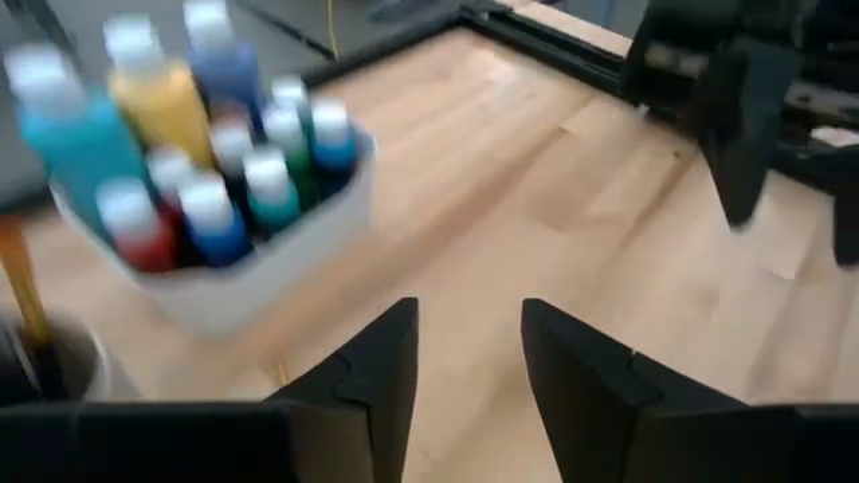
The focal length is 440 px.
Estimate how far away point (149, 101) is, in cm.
26.6
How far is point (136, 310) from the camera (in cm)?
32.6
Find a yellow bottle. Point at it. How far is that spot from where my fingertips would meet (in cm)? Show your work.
Where the fingertips would meet: at (473, 321), depth: about 11.0 cm
Yellow bottle: at (153, 89), depth: about 26.8 cm
Ahead = object depth - fingertip depth = 26.8 - 11.0 = 15.8 cm
Right of the fingertips: about -18.4 cm
Down from the fingertips: about -11.7 cm
Straight-line distance = sqrt(ahead^2 + right^2 + down^2) = sqrt(15.8^2 + (-18.4)^2 + (-11.7)^2) = 26.9 cm
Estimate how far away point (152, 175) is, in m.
0.28
